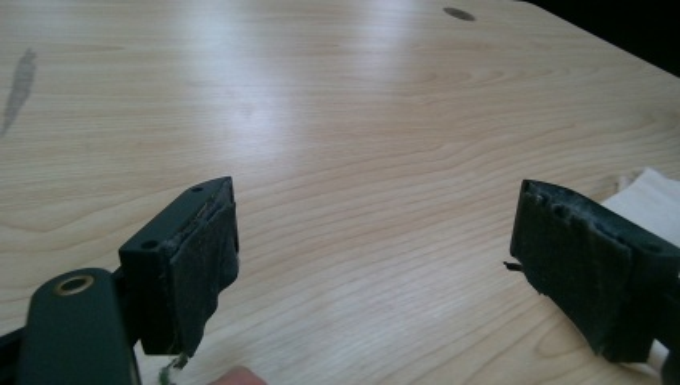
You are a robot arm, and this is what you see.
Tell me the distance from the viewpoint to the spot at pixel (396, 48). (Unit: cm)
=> Approximately 34.9 cm.
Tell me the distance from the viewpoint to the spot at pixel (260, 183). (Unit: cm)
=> Approximately 17.9 cm.
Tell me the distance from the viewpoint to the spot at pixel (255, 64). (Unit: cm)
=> Approximately 26.6 cm.
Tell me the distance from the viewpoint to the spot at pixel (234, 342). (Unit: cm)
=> Approximately 12.3 cm.
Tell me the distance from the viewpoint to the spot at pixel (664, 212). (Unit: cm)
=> Approximately 20.7 cm.
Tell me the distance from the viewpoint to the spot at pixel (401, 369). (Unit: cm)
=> Approximately 12.8 cm.
